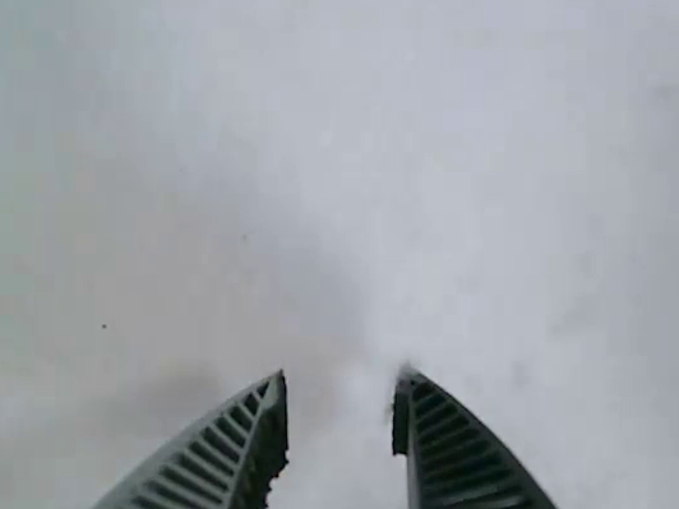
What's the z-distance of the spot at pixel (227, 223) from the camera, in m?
Roughly 0.153 metres.
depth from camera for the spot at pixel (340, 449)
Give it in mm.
Roughly 155 millimetres.
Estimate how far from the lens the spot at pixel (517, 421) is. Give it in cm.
Roughly 16.3 centimetres.
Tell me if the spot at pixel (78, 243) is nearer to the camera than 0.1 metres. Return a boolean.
False
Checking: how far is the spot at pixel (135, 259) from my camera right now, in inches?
Roughly 5.9 inches.
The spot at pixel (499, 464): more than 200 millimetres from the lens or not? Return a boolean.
False
